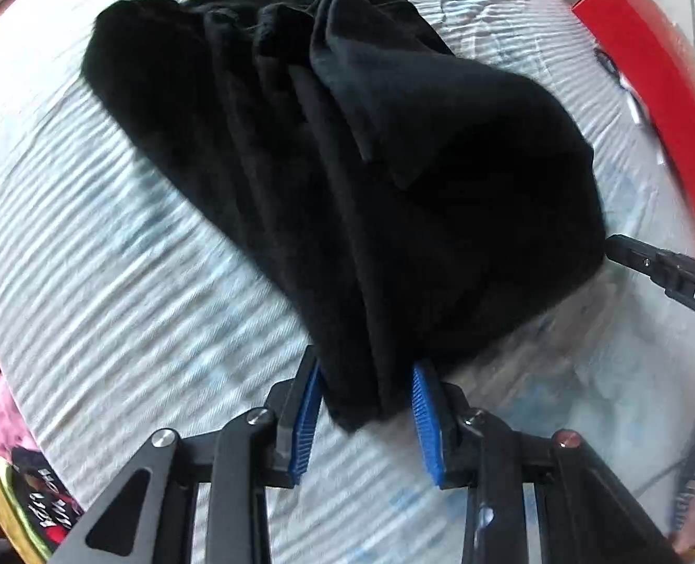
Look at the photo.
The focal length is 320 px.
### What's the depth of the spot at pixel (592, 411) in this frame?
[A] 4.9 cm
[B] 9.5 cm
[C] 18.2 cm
[C]

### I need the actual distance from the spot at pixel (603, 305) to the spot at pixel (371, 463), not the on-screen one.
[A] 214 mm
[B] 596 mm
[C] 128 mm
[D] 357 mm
[A]

